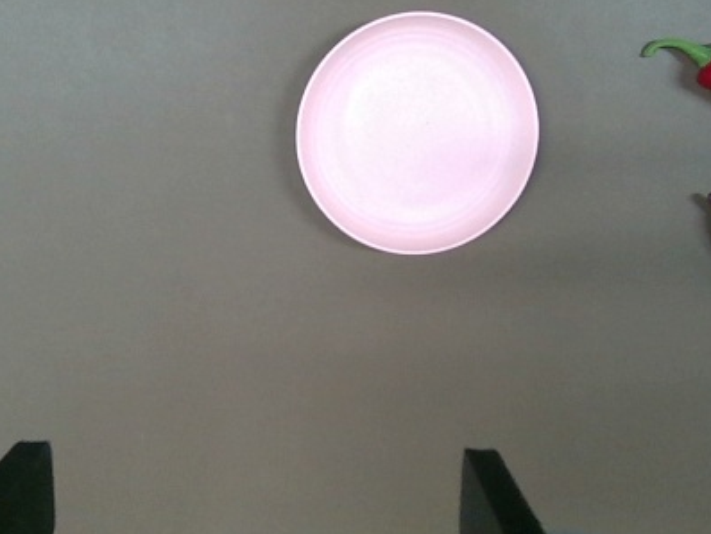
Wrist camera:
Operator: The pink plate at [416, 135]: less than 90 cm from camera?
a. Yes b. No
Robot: a. Yes
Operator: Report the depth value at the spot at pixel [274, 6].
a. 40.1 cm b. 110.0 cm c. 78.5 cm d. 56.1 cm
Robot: d. 56.1 cm
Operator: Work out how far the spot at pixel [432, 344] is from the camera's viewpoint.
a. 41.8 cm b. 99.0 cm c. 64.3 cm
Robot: c. 64.3 cm
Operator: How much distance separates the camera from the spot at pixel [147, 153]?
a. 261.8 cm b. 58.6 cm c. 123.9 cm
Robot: b. 58.6 cm
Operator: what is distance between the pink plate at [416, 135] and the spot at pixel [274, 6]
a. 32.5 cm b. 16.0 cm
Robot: b. 16.0 cm
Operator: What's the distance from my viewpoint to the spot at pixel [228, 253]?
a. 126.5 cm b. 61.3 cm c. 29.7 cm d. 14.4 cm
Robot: b. 61.3 cm
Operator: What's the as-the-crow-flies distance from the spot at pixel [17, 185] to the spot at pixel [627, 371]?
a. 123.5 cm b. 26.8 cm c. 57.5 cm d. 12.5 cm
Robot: c. 57.5 cm
